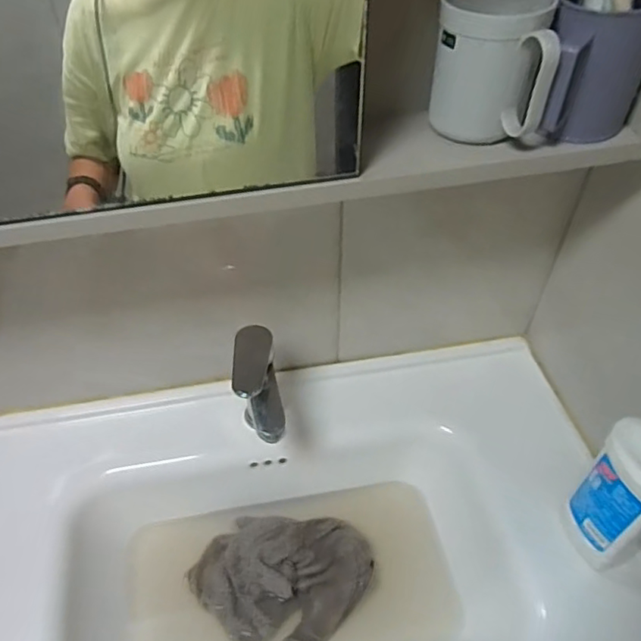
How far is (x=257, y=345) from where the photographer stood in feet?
2.08

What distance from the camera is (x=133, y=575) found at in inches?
25.67

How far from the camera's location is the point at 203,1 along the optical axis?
0.79 meters

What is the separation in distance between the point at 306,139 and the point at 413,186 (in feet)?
1.46

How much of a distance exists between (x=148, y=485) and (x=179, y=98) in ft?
1.79

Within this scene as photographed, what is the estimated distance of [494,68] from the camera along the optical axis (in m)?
0.47

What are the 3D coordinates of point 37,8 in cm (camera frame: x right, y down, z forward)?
(-71.4, -77.4, 143.5)

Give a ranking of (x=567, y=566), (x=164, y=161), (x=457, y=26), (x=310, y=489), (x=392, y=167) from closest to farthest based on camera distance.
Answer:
1. (x=457, y=26)
2. (x=392, y=167)
3. (x=567, y=566)
4. (x=310, y=489)
5. (x=164, y=161)

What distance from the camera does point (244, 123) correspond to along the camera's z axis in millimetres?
840

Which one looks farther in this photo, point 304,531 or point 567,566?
point 304,531

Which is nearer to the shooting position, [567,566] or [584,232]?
[567,566]

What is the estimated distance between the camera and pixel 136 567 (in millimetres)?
661

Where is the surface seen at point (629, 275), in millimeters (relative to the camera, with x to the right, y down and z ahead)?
(348, -47, 671)

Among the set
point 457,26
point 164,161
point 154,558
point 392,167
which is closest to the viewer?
point 457,26

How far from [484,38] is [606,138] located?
0.516ft

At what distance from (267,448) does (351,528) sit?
14.9 centimetres

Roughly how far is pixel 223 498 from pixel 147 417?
14.7cm

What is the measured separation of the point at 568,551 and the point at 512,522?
0.06 m

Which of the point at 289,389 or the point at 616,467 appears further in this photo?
the point at 289,389

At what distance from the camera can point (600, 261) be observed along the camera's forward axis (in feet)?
2.31

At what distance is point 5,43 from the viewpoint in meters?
1.46

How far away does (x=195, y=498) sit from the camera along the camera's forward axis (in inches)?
27.98

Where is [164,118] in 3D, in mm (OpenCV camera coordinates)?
(-231, -291, 837)
